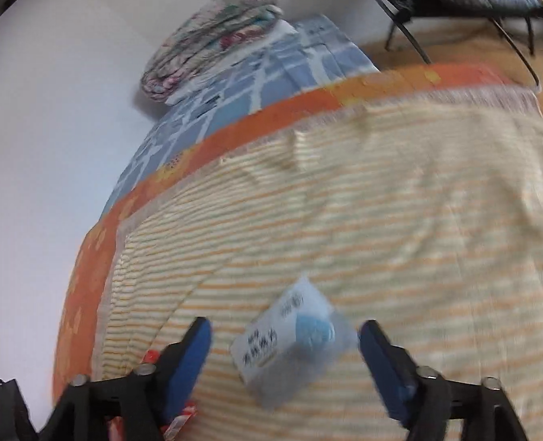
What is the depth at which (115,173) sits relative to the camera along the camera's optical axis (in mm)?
927

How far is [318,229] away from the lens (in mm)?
182

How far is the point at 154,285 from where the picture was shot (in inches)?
9.86

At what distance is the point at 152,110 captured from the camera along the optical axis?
1174 mm

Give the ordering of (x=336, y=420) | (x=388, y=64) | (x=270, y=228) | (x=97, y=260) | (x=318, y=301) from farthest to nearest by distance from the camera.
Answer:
(x=388, y=64) > (x=97, y=260) > (x=270, y=228) > (x=318, y=301) > (x=336, y=420)

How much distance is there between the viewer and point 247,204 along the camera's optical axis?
0.781ft

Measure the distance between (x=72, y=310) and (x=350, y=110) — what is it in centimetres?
74.2

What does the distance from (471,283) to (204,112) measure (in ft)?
2.40

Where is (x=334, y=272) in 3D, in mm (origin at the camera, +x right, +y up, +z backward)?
(42, -34, -157)

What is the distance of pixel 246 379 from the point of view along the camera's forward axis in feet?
0.47

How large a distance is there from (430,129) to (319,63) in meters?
0.39

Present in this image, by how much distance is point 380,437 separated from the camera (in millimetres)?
85

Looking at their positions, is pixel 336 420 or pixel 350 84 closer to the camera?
pixel 336 420

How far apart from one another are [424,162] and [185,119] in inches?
29.87

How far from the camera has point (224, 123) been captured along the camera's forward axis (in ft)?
1.67

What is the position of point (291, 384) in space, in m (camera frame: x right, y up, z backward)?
(0.012, -0.100, -0.127)

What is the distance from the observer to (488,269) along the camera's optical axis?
104 millimetres

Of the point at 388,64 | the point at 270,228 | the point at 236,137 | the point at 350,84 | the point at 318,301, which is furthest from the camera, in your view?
the point at 388,64

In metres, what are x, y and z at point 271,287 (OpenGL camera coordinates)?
(0.000, -0.048, -0.175)

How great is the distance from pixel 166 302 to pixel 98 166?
948 mm

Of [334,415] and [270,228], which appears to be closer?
[334,415]

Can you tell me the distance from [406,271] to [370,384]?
7.1 centimetres
